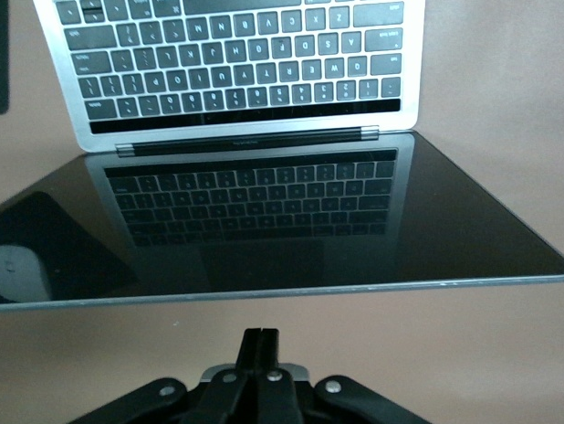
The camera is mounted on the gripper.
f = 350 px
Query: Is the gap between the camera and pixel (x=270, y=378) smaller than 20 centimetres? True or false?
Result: true
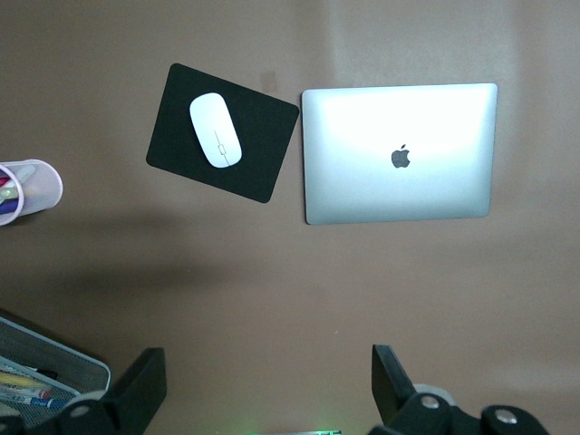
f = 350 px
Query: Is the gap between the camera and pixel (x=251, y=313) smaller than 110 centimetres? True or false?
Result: true
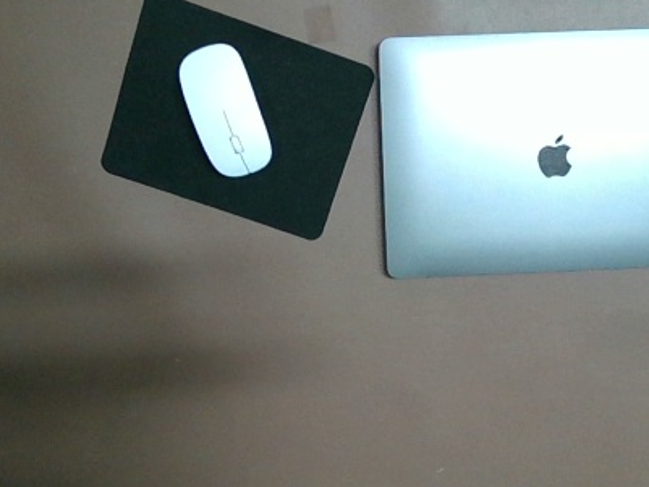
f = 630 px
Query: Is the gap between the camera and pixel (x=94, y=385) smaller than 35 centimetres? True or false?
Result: false
